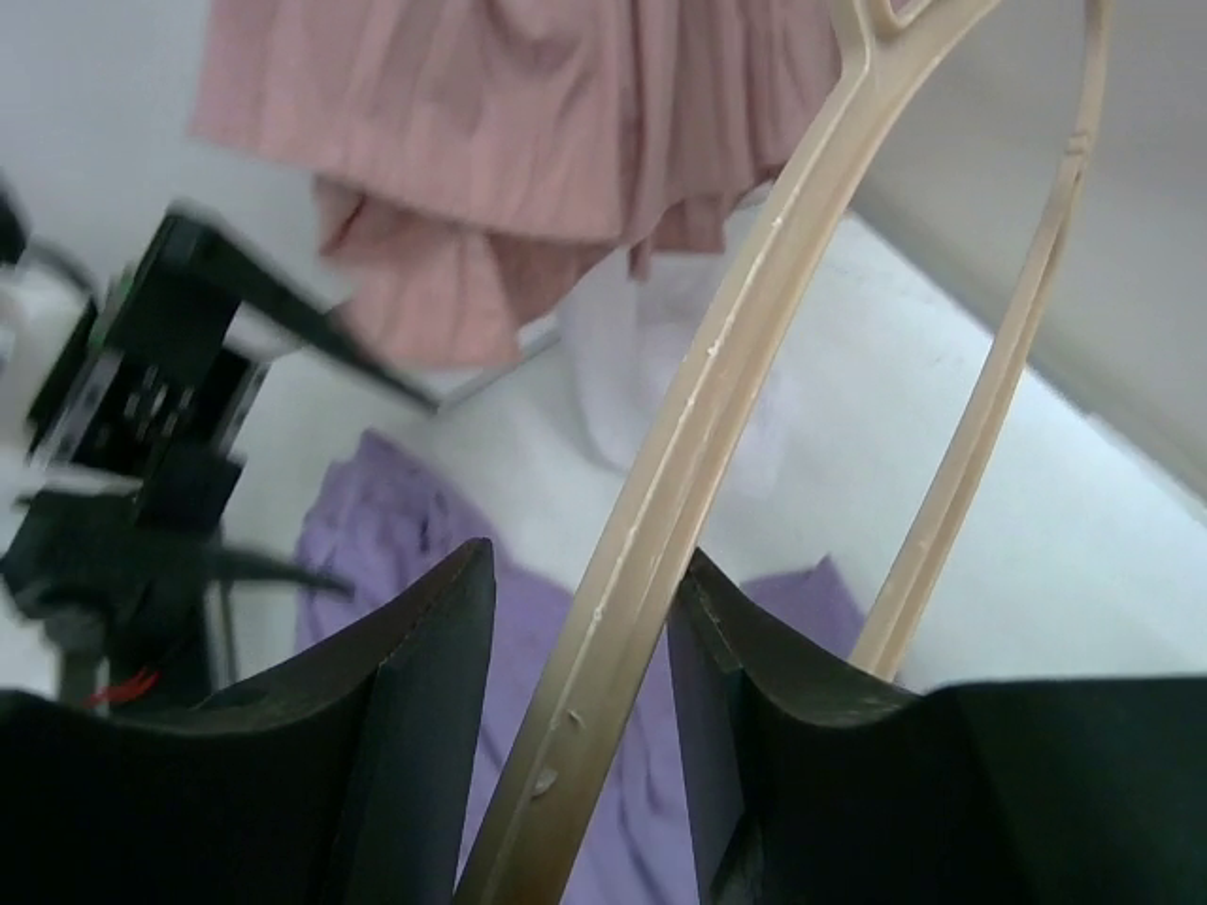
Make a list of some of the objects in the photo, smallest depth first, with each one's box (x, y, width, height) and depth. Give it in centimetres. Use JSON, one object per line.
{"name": "pink cloth", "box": [194, 0, 645, 366], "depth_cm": 33.3}
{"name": "purple cloth", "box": [296, 432, 566, 473], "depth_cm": 56.1}

